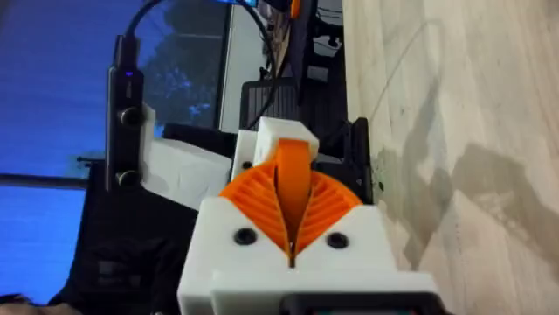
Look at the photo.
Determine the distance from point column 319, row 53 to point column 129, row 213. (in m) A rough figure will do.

1.6 m

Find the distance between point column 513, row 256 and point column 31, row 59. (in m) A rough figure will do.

3.0 m

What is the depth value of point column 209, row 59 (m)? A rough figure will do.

2.8 m

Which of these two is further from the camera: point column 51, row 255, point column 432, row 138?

point column 51, row 255

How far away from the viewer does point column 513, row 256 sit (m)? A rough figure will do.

0.2 m

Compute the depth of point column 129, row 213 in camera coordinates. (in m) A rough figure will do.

1.8 m

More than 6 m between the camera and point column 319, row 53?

nope

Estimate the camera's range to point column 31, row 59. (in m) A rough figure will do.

2.3 m

